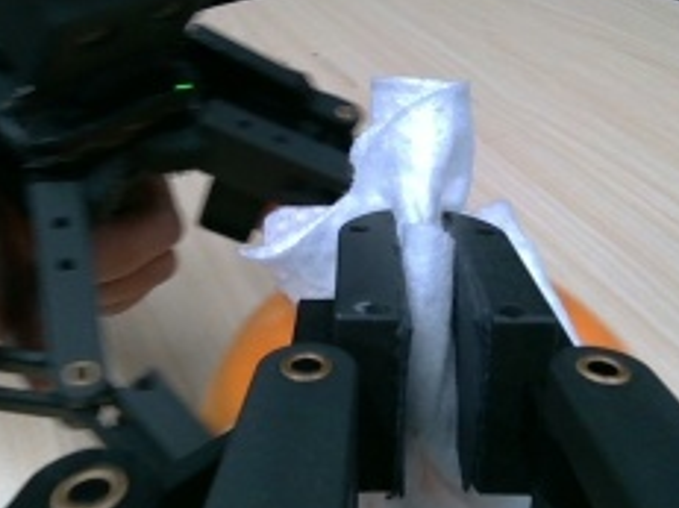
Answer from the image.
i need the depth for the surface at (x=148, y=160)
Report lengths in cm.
Around 16.1 cm.
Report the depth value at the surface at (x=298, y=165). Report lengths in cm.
It's about 16.5 cm away.
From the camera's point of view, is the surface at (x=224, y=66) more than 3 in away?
yep
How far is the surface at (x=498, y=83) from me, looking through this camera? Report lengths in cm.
Approximately 42.6 cm.
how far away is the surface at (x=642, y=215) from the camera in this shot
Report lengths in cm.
It's about 32.9 cm away.
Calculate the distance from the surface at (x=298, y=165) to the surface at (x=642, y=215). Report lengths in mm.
Roughly 235 mm in a straight line.
